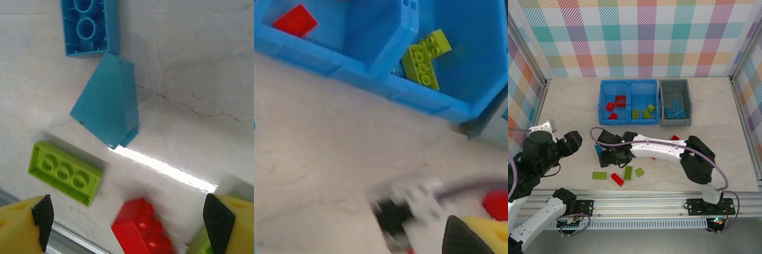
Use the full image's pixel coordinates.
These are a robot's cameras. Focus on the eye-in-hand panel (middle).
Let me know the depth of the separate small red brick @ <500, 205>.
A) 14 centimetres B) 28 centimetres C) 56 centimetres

C

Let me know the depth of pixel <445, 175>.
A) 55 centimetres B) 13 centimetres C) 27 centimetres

A

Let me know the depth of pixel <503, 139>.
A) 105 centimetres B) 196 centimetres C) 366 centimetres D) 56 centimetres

D

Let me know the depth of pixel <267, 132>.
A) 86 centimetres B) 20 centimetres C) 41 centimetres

C

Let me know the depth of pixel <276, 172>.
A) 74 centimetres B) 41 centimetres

B

